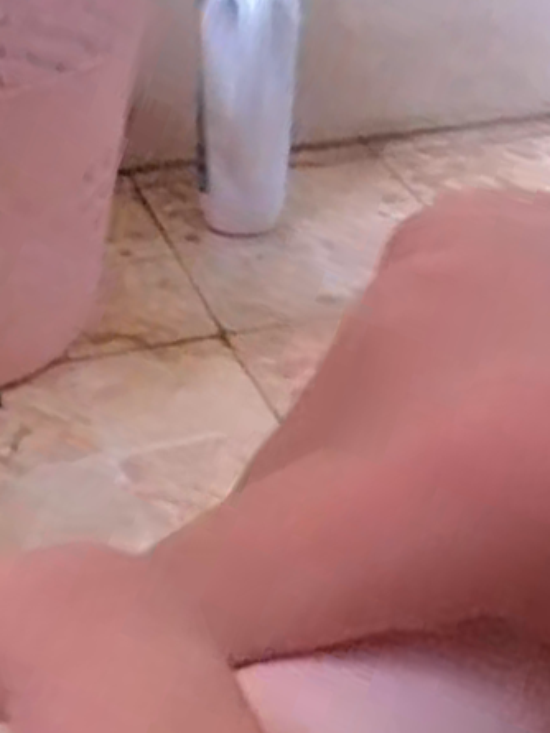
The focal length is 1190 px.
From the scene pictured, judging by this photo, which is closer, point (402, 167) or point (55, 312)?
point (55, 312)

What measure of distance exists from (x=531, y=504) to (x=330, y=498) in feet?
0.070

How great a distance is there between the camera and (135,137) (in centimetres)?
126.3

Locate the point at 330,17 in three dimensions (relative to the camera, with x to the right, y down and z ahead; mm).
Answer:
(61, -388, 1316)

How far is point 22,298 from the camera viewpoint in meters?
1.032

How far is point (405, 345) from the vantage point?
0.462 ft

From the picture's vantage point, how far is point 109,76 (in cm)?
103.1

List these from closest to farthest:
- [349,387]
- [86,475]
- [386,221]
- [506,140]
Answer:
[349,387]
[86,475]
[386,221]
[506,140]

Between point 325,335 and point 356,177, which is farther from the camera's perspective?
point 356,177

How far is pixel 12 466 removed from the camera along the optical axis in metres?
0.926

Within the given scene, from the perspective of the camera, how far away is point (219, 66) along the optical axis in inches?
46.75

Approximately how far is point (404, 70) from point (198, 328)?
469 millimetres

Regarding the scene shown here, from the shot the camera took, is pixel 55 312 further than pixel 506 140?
No

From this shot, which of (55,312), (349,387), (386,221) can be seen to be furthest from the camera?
(386,221)

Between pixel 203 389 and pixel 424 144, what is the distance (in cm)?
52.2

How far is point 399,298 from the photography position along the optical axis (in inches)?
5.67

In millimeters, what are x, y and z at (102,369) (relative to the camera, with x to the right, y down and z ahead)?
(-156, 3, 1070)

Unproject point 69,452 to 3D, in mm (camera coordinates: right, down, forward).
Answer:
(-164, 68, 944)

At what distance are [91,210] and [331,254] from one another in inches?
11.48

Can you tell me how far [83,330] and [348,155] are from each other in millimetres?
423

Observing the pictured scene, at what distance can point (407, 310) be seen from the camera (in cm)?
14.3

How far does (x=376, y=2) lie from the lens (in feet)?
4.408
